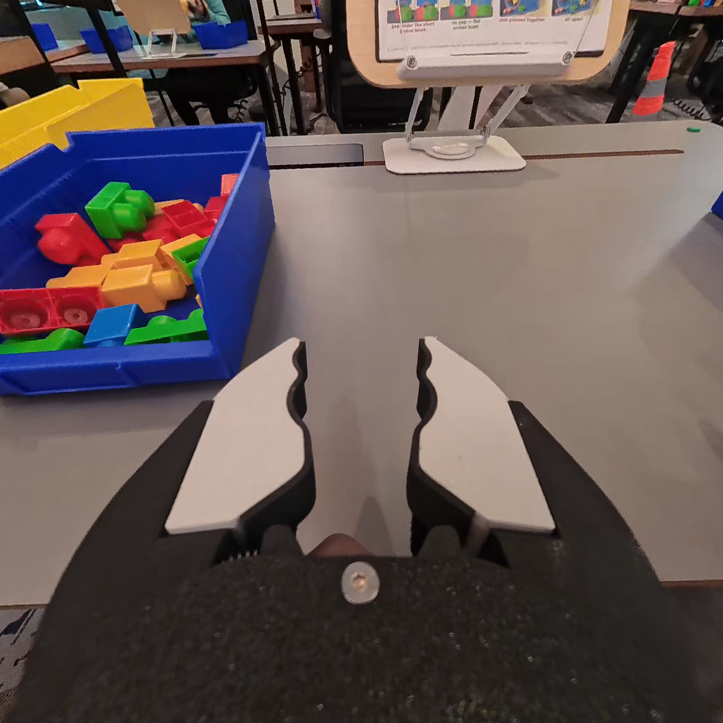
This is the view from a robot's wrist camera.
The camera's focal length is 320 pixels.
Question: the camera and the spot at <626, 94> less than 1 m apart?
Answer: no

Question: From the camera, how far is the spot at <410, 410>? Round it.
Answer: Close to 0.23 m.

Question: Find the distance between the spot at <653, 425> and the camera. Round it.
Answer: The camera is 0.21 m from the spot at <653, 425>.

